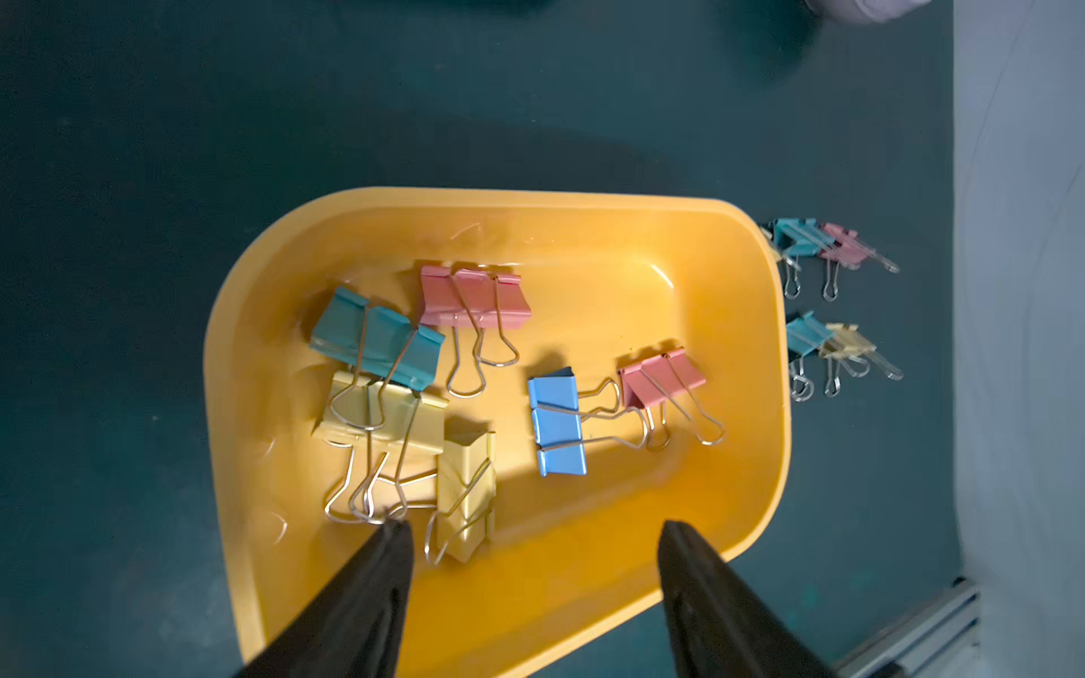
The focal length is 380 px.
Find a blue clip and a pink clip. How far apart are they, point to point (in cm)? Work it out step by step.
Blue clip: pixel (556, 426), depth ≈ 19.7 cm
Pink clip: pixel (476, 296), depth ≈ 17.7 cm
Offset in the image plane ≈ 7.3 cm
Depth offset = 19.7 − 17.7 = 2.0 cm
Straight-line distance = √(offset in the image plane² + depth offset²) = √(7.3² + 2.0²) = 7.6 cm
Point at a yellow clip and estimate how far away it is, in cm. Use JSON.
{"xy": [465, 492], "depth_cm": 17.1}
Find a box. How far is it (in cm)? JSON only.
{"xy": [587, 563], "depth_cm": 17.5}
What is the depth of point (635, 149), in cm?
23.6
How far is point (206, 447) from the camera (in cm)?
14.8
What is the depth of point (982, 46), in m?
0.426
